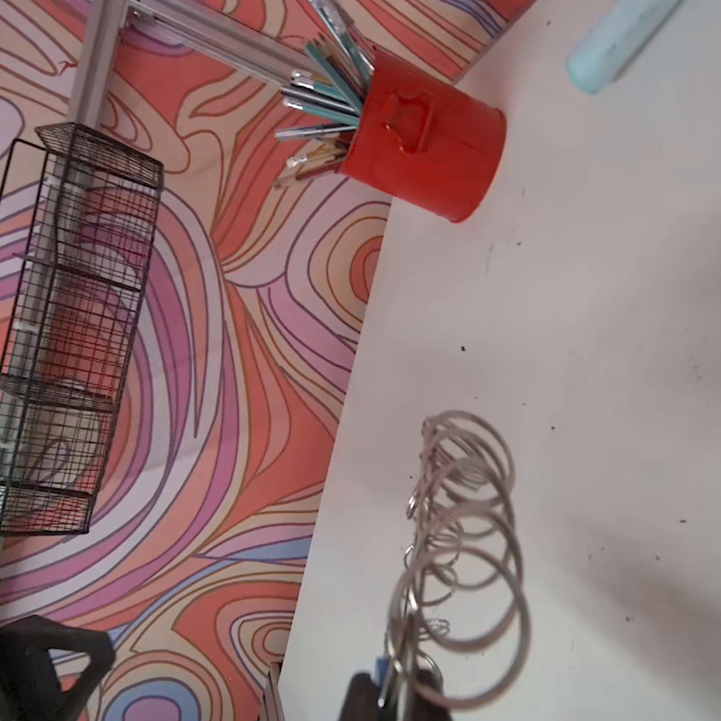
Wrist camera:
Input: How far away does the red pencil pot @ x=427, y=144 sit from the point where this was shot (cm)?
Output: 39.9 cm
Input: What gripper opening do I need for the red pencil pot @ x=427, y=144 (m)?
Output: 0.112 m
